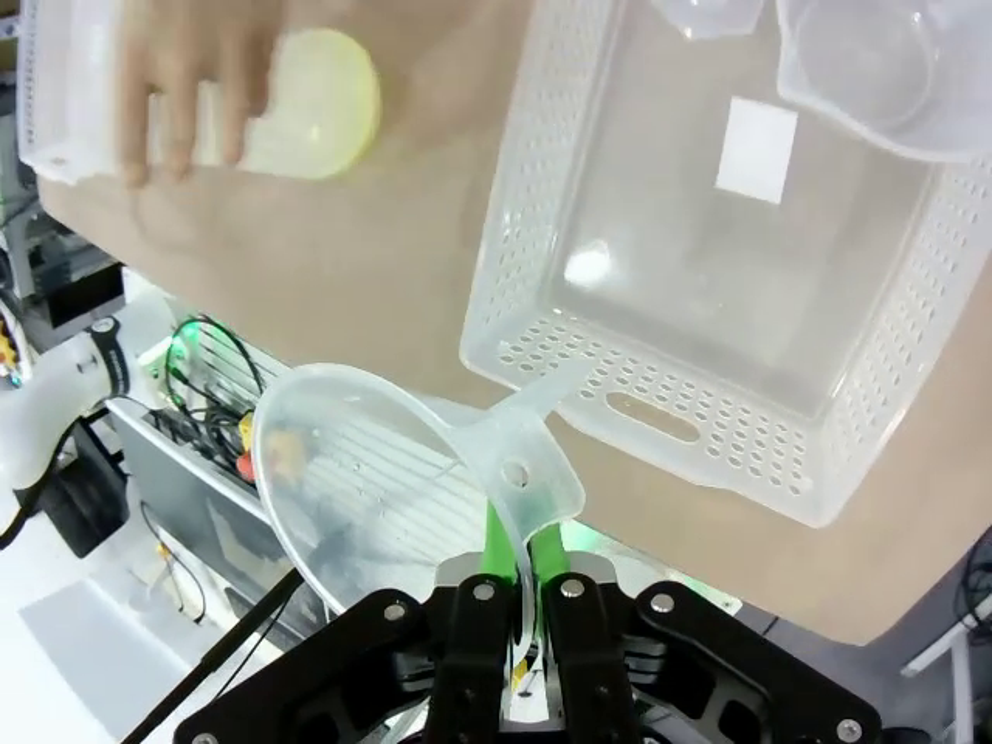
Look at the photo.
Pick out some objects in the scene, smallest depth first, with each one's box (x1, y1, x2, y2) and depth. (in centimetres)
1. white plastic basket: [460, 0, 992, 527]; 29.9 cm
2. white plastic container: [17, 0, 381, 184]; 35.8 cm

